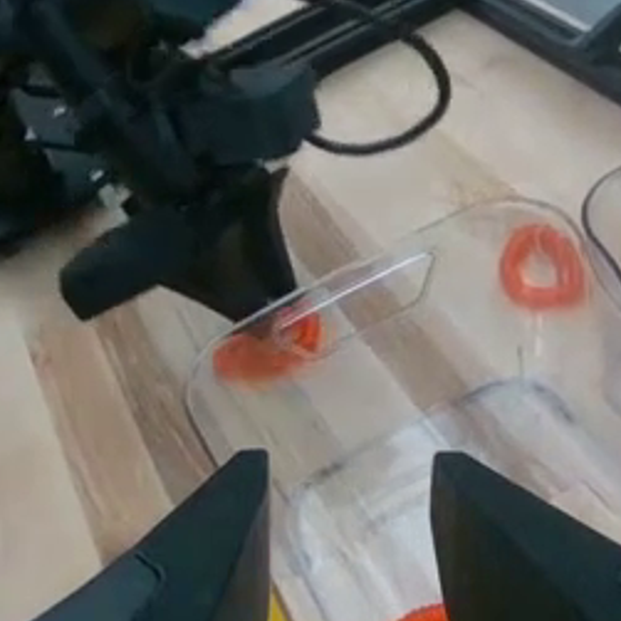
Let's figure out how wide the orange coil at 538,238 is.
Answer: about 0.043 meters
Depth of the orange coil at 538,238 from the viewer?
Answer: about 0.451 meters
